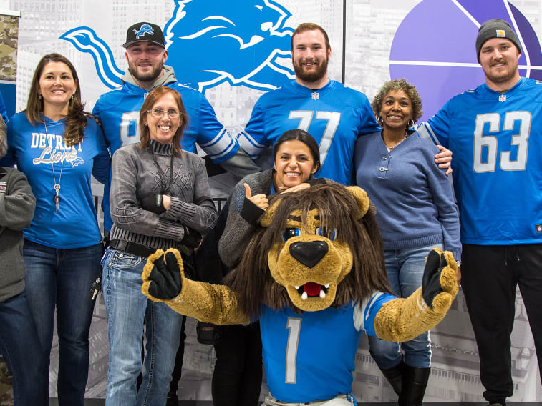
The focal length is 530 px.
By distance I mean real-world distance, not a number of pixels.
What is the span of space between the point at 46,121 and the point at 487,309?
220 cm

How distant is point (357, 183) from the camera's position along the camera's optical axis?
8.09 feet

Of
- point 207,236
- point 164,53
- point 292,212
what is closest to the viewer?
point 292,212

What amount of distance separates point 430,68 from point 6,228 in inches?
89.6

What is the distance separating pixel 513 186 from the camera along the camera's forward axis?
96.3 inches

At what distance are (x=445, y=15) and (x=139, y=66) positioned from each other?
5.59 ft

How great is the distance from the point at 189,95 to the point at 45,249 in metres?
0.97

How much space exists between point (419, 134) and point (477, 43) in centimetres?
54

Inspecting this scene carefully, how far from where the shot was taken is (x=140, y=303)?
2065mm

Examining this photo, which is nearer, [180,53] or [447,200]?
[447,200]

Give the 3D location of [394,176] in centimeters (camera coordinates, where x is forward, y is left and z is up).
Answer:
(237, -56, 12)

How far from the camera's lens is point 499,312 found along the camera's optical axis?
2484 millimetres

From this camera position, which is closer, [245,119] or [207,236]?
[207,236]

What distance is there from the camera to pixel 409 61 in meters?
2.95

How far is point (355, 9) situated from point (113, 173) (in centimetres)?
169

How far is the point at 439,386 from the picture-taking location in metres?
2.89

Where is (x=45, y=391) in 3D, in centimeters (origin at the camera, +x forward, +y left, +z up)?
(219, 93, -78)

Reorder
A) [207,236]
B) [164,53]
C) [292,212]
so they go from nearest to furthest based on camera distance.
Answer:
[292,212] < [207,236] < [164,53]

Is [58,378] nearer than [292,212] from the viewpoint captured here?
No

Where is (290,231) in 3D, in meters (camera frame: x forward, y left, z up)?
(1.78, -0.07, -0.10)

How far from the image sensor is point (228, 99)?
2974 mm

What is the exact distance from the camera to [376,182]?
7.90ft

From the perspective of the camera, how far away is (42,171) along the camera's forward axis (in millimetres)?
2242
